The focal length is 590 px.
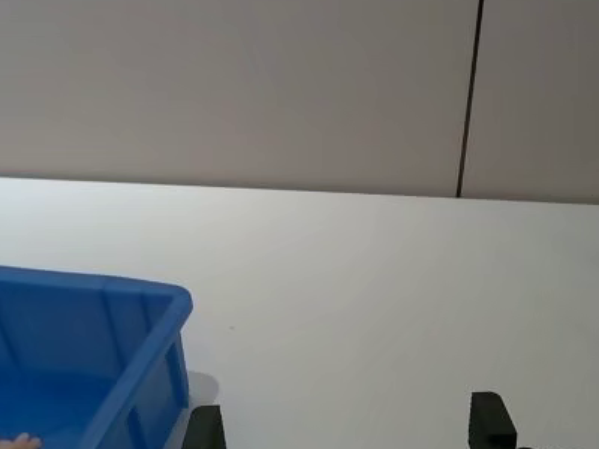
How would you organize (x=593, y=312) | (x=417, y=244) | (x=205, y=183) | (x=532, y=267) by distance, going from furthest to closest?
(x=205, y=183)
(x=417, y=244)
(x=532, y=267)
(x=593, y=312)

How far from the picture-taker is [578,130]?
0.533 m

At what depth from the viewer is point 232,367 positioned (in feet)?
1.263

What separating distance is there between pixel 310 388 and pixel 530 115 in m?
0.332

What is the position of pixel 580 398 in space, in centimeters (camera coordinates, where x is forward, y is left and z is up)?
(35.1, -17.5, -10.9)

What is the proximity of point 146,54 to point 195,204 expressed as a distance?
144mm

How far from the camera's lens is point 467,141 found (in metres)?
0.557

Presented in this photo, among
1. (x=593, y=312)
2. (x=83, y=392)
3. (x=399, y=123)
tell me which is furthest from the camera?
(x=399, y=123)

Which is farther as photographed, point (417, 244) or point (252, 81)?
point (252, 81)

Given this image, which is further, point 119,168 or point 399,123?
point 119,168

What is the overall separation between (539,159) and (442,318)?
22.2 centimetres

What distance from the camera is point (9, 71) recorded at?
59.1 cm

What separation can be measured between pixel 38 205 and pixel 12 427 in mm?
289

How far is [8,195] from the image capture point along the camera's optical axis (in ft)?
1.971

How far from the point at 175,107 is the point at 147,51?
5.5cm

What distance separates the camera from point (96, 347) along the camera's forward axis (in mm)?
357

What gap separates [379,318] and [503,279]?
0.374 feet

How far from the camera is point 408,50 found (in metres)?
0.523

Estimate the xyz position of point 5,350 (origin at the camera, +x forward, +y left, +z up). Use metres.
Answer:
(0.373, 0.184, -0.080)

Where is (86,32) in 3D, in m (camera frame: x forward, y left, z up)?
(0.560, 0.194, 0.175)

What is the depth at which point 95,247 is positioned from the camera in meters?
0.516

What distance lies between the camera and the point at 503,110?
53.6 cm
